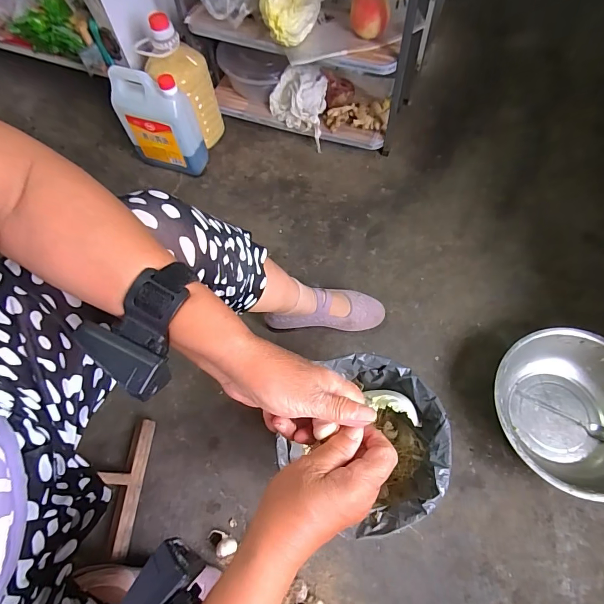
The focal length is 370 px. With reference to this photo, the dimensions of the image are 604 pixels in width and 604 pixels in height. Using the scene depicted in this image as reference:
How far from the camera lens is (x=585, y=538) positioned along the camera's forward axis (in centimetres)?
55.9

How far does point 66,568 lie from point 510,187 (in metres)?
1.047

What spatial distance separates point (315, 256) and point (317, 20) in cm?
48.4

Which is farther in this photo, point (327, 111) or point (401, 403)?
point (327, 111)

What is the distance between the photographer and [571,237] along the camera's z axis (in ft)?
2.716

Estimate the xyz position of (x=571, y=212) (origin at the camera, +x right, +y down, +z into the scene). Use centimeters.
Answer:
(63.5, -20.5, 85.7)

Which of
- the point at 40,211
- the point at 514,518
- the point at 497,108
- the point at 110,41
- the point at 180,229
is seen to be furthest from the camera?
the point at 497,108

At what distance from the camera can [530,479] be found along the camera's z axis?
0.606 metres

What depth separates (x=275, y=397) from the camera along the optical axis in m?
0.268

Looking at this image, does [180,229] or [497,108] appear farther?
[497,108]

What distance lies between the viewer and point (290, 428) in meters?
0.297

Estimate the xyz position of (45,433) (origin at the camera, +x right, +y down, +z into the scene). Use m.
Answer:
(-0.242, 0.127, 0.359)

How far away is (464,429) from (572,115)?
2.926ft

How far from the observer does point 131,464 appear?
0.638m

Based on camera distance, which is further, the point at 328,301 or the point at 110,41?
the point at 110,41

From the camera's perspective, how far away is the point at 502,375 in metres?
0.624

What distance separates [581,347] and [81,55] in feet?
3.975

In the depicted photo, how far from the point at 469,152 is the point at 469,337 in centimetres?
49.0

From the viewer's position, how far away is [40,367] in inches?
13.77

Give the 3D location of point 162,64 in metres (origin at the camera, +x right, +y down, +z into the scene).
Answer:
(-0.285, -0.486, 0.836)

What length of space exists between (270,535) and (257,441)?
0.437m

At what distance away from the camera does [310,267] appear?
2.741 ft

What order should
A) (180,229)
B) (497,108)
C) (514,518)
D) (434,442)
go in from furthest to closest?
1. (497,108)
2. (514,518)
3. (434,442)
4. (180,229)
